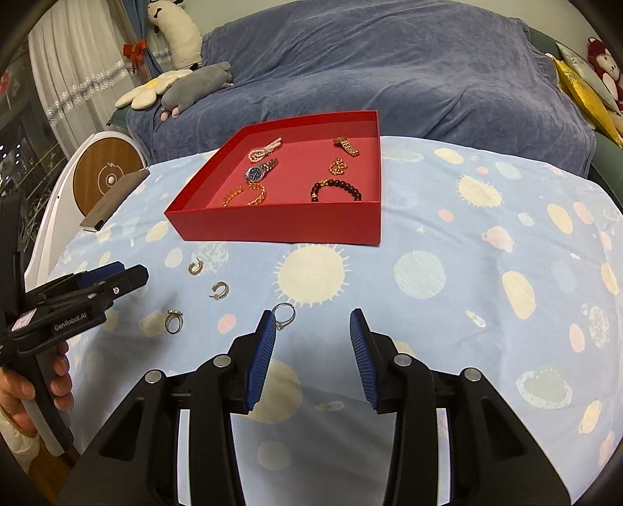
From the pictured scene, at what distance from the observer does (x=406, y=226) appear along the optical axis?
22.5cm

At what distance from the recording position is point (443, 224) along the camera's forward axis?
0.218m

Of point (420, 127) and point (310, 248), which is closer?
point (310, 248)

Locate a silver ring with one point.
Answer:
(284, 314)

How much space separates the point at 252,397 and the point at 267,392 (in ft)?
0.320

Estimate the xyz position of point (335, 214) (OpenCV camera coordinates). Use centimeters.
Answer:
(1.9, -3.2, 19.5)

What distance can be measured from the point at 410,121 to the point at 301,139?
0.479 meters

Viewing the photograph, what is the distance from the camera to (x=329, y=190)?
0.923 feet

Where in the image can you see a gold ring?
(173, 321)

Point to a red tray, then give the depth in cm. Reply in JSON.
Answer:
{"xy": [280, 228], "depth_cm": 22.3}

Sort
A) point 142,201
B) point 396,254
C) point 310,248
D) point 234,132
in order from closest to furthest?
1. point 396,254
2. point 310,248
3. point 142,201
4. point 234,132

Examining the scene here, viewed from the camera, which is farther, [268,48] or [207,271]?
[268,48]

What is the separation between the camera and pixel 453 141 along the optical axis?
0.625 meters

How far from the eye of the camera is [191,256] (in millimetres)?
255

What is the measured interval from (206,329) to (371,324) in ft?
0.463

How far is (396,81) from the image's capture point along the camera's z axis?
2.026 ft

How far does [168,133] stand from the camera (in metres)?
0.921

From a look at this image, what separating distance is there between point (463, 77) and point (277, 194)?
93.6 cm

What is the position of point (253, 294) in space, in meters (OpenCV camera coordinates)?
(-0.053, 0.037, 0.209)

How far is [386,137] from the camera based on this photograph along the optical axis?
35.3cm
